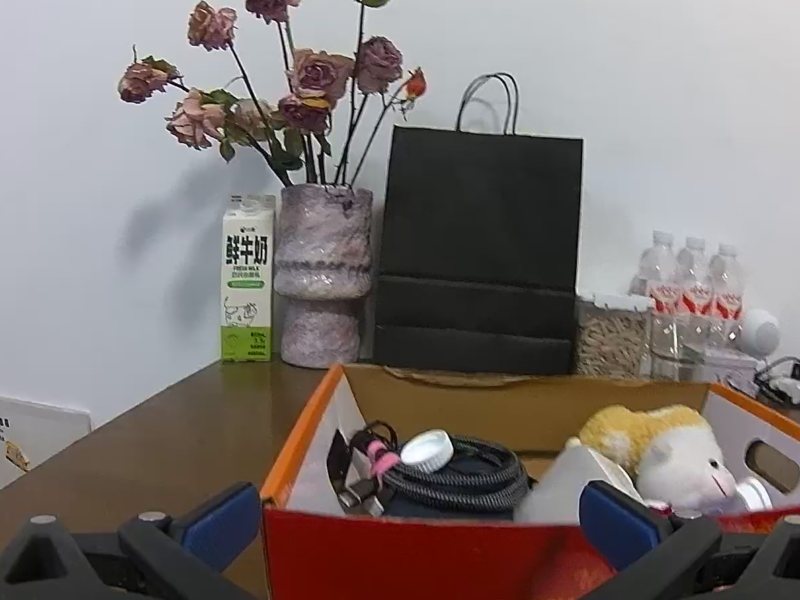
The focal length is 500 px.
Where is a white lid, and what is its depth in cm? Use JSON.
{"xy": [430, 450], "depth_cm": 28.0}
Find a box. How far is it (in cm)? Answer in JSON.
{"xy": [251, 219], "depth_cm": 65.5}
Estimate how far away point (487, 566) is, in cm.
17.3
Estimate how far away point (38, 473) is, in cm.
29.8
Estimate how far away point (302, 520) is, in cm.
16.7
